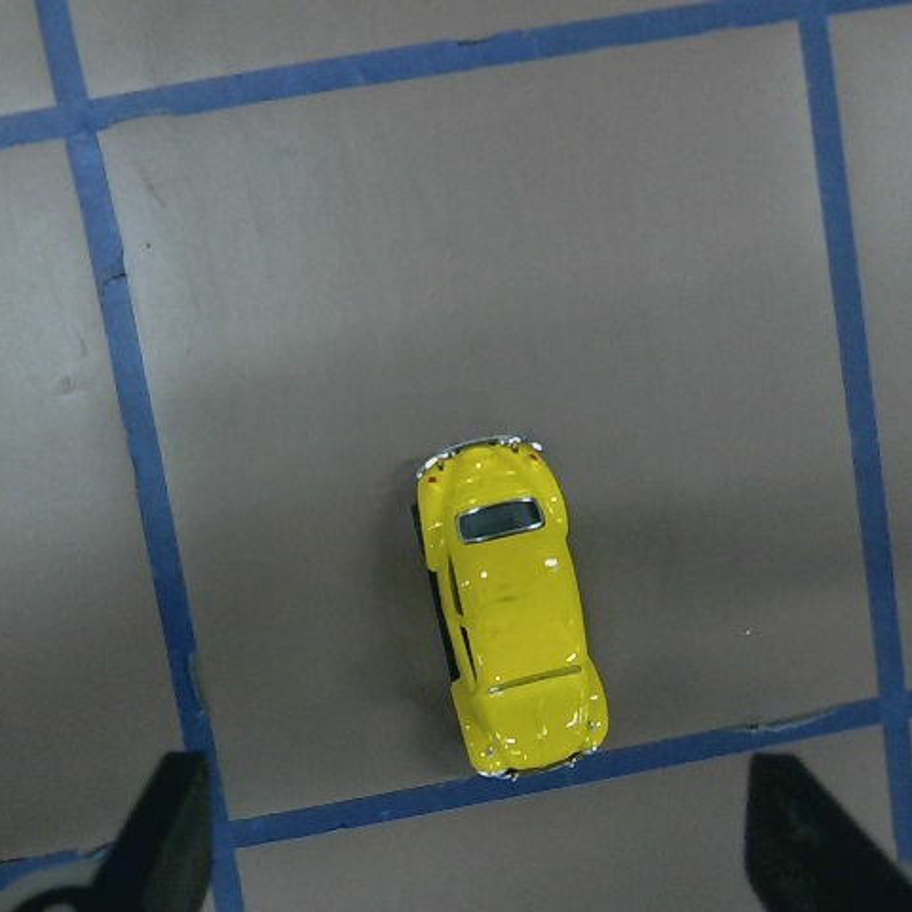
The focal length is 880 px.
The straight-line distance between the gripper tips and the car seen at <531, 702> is 4.6 inches.
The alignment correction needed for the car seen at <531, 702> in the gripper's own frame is 1.0 inches to the right and 1.2 inches down.
